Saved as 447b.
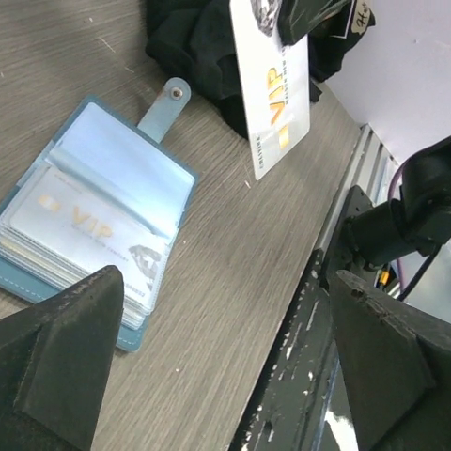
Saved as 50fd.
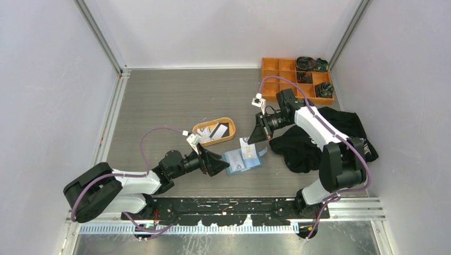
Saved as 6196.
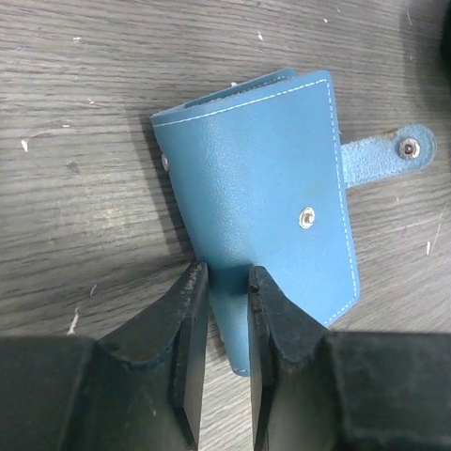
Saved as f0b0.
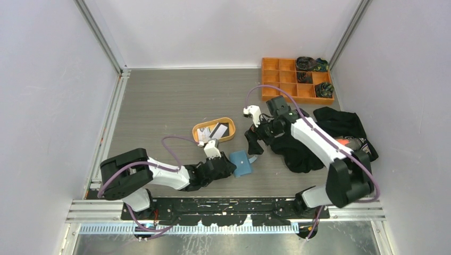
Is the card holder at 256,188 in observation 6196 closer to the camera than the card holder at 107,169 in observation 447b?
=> yep
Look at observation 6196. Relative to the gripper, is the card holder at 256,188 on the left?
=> nope
